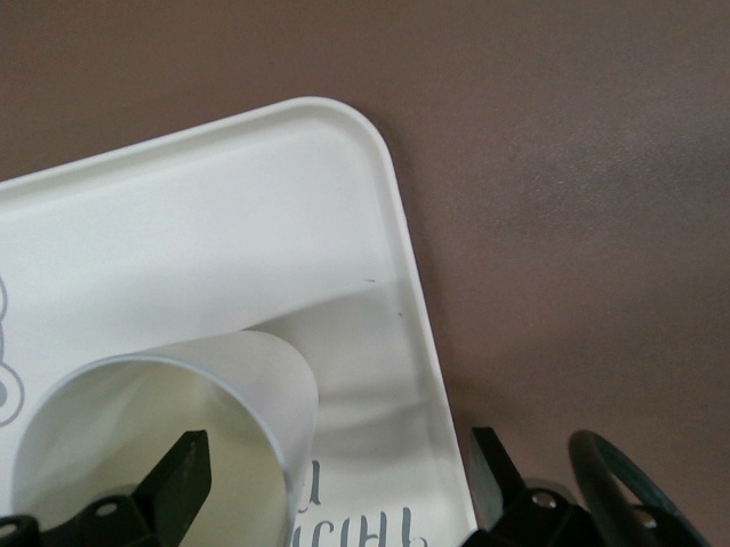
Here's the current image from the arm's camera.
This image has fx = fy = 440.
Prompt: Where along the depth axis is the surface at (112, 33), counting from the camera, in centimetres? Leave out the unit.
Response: 19.0

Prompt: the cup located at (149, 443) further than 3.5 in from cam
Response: yes

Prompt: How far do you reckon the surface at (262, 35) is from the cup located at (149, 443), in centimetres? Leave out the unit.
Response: 16.9

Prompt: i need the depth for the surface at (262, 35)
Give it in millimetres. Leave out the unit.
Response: 185

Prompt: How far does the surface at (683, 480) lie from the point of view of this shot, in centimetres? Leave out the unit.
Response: 18.2

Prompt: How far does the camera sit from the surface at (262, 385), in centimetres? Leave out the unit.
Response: 12.9

